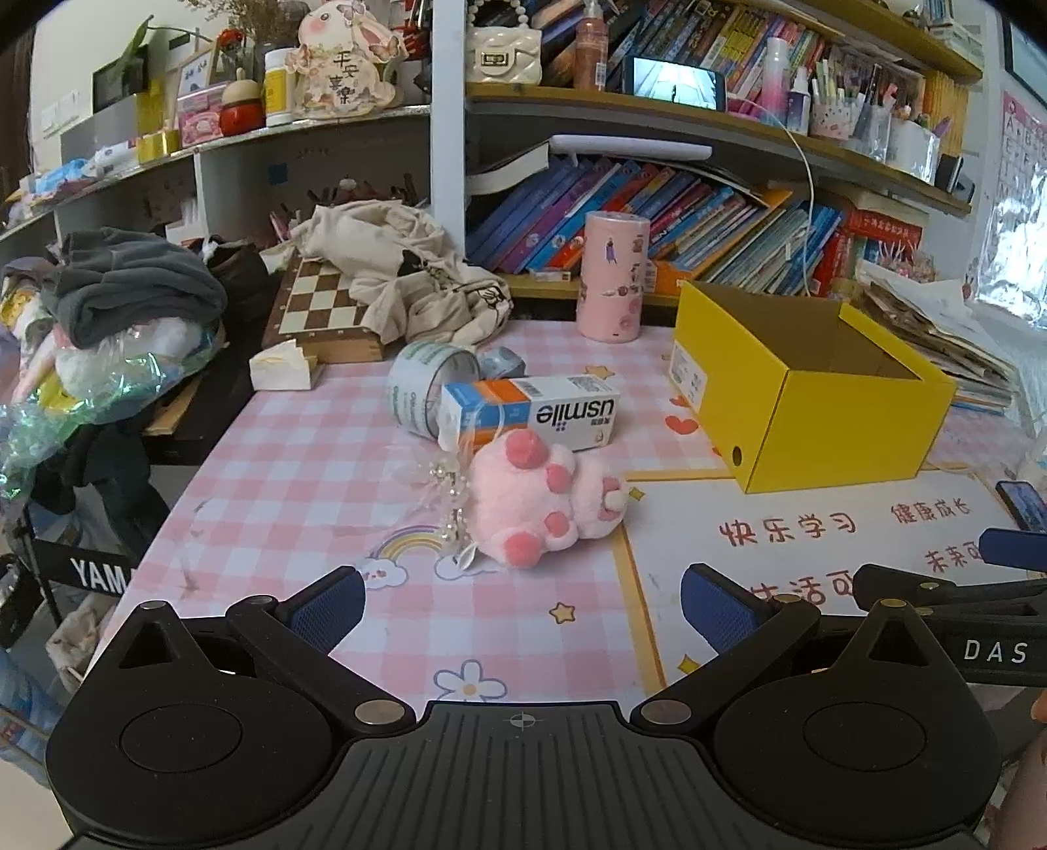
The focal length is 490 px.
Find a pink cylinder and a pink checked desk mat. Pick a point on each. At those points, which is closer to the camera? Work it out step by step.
Pink cylinder: pixel (614, 285), depth ≈ 58.1 cm
Pink checked desk mat: pixel (282, 471), depth ≈ 39.3 cm
Depths: 39.3 < 58.1
Closer to the camera: pink checked desk mat
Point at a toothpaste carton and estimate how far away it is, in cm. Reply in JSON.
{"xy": [531, 416], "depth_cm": 37.6}
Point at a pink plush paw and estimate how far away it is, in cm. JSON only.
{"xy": [544, 507], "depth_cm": 29.2}
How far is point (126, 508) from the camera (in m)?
0.375
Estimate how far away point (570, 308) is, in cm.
71.0
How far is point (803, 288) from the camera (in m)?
0.746
